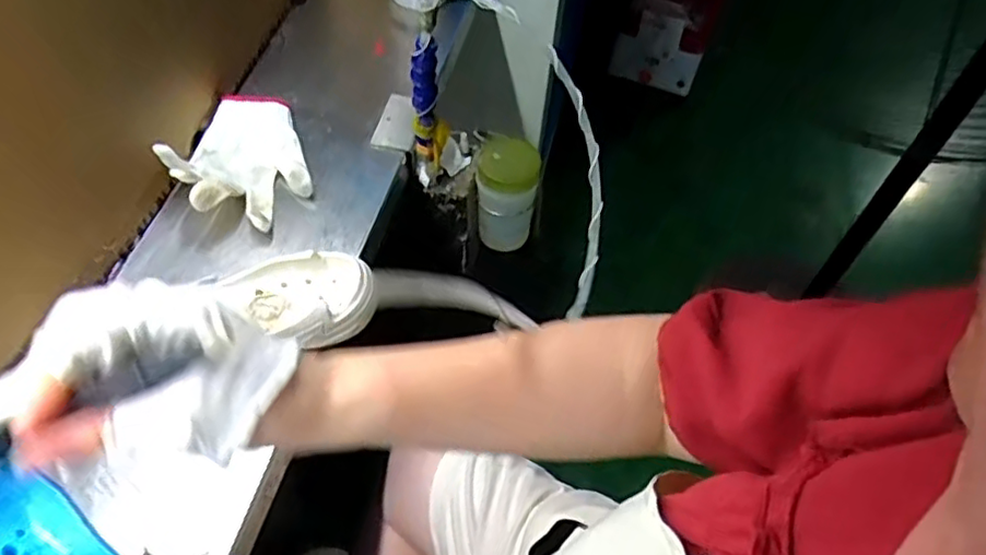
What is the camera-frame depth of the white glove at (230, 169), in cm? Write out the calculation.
Edge pixels: (190, 204), (296, 132)
Physical size parallel to the image plane ~ 13.2 cm
Size in the image = sqrt((296 - 190)**2 + (204 - 132)**2) = 128 px
Focal length ~ 680 px
Distance from the camera = focal length * physical size / size in the image = 680 * 13.2 / 128 = 70.1 cm
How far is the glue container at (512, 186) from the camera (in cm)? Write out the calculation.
Edge pixels: (511, 137), (496, 251)
Physical size parallel to the image plane ~ 14.3 cm
Size in the image = sqrt((511 - 496)**2 + (251 - 137)**2) = 115 px
Distance from the camera = focal length * physical size / size in the image = 680 * 14.3 / 115 = 84.6 cm
